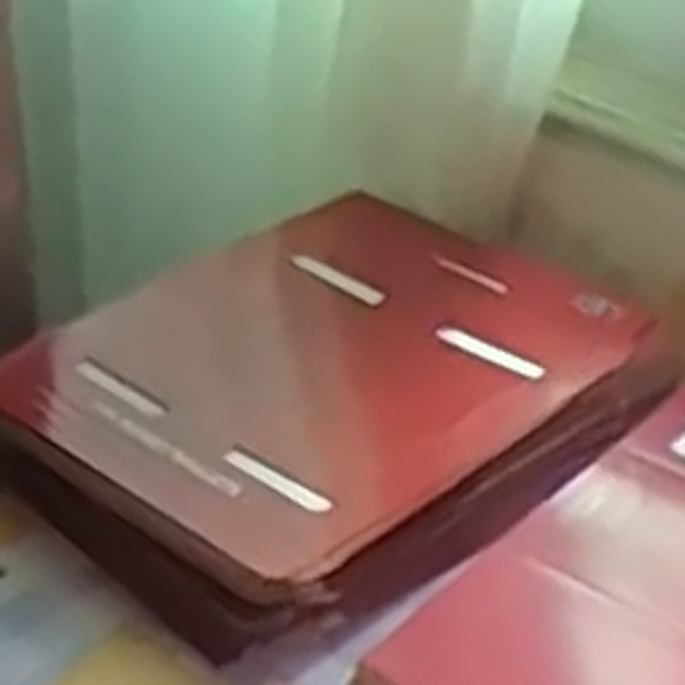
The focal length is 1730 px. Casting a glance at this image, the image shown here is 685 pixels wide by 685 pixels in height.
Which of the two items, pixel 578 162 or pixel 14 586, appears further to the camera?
pixel 578 162

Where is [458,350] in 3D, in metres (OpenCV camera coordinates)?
(0.052, 0.004, 0.786)

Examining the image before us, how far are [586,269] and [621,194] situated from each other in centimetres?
4.3

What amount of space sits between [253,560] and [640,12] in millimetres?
364

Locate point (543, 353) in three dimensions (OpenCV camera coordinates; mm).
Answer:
(92, 5, 799)

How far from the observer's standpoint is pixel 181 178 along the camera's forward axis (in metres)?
1.216

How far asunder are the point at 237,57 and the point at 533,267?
39.3cm

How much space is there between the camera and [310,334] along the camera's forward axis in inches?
32.88

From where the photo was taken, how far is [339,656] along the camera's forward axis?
25.95 inches

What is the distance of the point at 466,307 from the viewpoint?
2.712 ft

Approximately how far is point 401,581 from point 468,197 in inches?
11.66

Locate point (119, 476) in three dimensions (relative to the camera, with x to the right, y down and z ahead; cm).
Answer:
(-9.1, 5.5, 70.6)

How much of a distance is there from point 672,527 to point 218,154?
0.574m

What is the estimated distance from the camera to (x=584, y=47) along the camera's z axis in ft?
2.771

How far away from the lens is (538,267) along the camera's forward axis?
0.833m

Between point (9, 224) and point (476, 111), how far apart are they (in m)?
0.248

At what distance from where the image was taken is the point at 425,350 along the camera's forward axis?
2.618 ft

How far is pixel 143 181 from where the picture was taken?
1.209 metres

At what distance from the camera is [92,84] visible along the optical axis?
1143 mm
